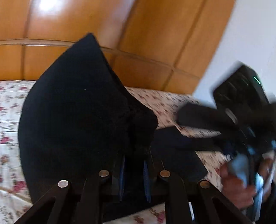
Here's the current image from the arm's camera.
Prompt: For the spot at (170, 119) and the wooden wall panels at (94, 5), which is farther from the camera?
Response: spot at (170, 119)

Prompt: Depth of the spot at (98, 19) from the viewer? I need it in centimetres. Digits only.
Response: 39.1

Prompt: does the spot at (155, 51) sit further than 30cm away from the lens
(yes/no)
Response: yes

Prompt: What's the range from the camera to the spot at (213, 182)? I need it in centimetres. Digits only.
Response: 31.7

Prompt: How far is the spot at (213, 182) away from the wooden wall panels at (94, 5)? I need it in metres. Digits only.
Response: 0.718

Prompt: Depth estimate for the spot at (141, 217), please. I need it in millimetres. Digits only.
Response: 177

